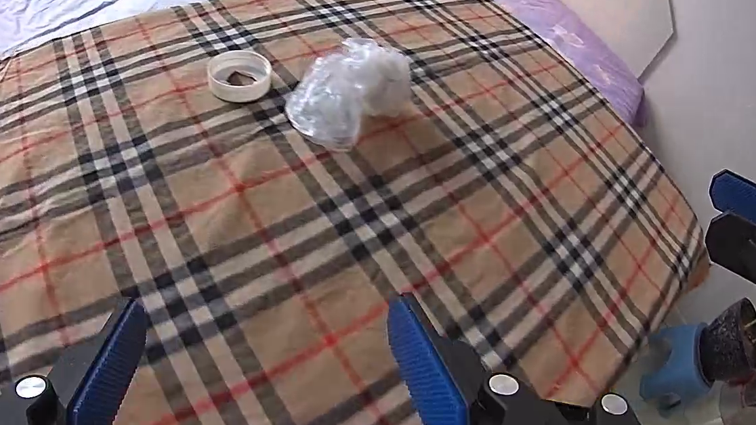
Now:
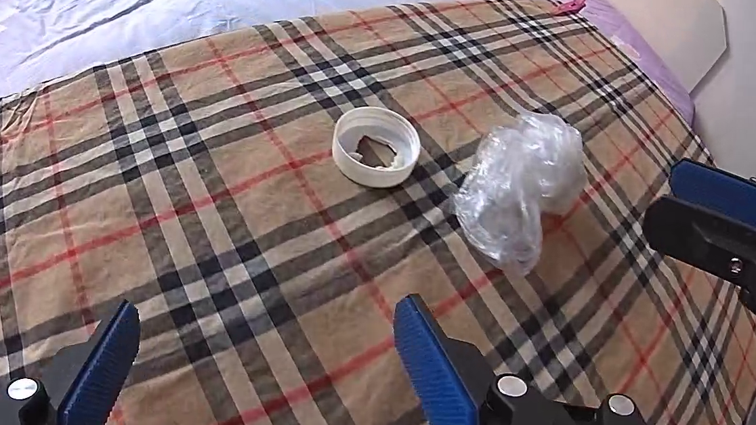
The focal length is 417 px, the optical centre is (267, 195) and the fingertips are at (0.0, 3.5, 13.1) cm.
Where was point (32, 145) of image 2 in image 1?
[5, 89]
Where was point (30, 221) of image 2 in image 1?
[0, 134]
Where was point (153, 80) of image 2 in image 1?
[93, 45]
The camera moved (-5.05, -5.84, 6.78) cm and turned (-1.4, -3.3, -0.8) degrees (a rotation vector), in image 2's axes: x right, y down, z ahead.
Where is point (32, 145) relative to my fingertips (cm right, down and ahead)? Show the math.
In image 1: (5, 89)
Lens distortion: too large to triangulate
Depth by eye ≈ 19.0 cm
Right of the camera ≈ -12.1 cm
Down from the camera ≈ -2.5 cm
From the fingertips = (right, down, depth) - fingertips = (-12.1, -2.5, 19.0) - (0.0, 3.5, 13.1) = (-12.1, -6.0, 5.9) cm
If I closed now, would that point be between the fingertips? no
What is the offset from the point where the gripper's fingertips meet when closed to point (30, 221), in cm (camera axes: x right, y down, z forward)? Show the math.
In image 1: (0, 134)
Lens distortion: too large to triangulate
Depth by eye ≈ 16.4 cm
Right of the camera ≈ -10.5 cm
Down from the camera ≈ 1.2 cm
From the fingertips = (right, down, depth) - fingertips = (-10.5, 1.2, 16.4) - (0.0, 3.5, 13.1) = (-10.5, -2.3, 3.3) cm
If I closed now, would that point be between the fingertips? no
